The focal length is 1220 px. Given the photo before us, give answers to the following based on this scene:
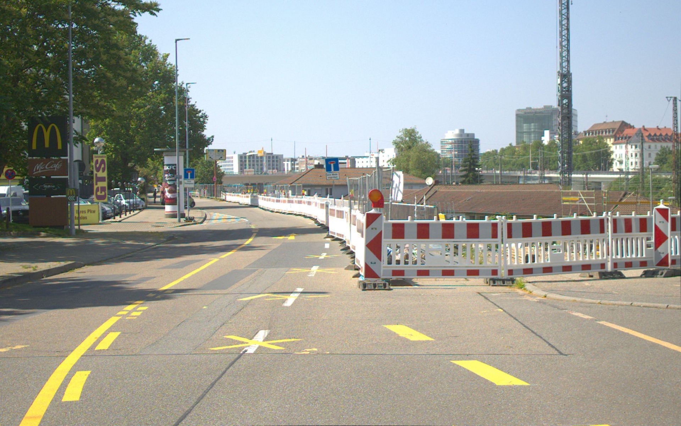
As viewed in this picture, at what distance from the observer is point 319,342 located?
40.0 feet

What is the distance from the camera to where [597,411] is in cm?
821

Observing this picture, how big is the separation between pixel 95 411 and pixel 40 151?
46.2 meters

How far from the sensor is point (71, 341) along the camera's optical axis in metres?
12.7

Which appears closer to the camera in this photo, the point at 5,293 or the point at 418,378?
the point at 418,378

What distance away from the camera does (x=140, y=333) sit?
13208 millimetres

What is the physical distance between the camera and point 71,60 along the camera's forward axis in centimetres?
4665

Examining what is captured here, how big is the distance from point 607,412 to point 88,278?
1650cm

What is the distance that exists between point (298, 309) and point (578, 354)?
16.7 ft

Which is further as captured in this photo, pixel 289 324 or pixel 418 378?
pixel 289 324

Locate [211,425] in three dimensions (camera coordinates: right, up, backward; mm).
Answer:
(-814, -1381, -7802)

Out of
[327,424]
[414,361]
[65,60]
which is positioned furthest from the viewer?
[65,60]

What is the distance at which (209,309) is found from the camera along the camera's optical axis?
15.6 metres

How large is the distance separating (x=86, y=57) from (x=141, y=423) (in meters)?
40.1

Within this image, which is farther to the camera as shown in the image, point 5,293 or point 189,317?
point 5,293

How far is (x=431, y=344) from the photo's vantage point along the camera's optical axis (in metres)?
12.1

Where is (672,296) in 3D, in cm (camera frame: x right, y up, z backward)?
(464, -121, -1688)

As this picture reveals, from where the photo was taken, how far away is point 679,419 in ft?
26.4

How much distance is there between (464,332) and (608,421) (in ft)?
17.2

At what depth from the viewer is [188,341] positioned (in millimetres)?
12522

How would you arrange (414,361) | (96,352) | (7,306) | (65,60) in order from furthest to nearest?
(65,60)
(7,306)
(96,352)
(414,361)

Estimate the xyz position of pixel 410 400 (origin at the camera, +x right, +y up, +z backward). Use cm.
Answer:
(52, -137, -872)

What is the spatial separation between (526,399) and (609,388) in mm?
876
